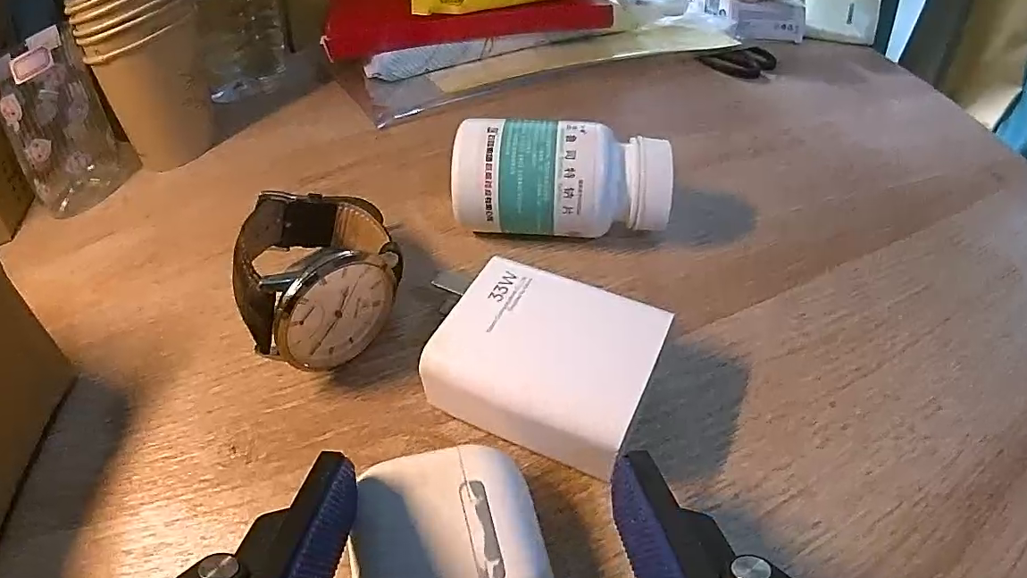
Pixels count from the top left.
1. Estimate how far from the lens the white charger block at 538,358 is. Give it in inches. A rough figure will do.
about 5 in
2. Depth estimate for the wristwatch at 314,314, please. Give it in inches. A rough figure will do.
about 6 in
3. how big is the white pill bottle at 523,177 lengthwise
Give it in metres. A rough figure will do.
about 0.08 m
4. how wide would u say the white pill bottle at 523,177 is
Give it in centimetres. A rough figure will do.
about 4 cm
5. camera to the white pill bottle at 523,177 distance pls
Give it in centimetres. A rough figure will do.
about 18 cm
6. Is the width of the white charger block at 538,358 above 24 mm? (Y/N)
Y
